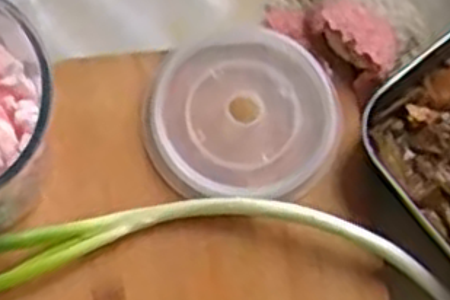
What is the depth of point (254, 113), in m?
0.531
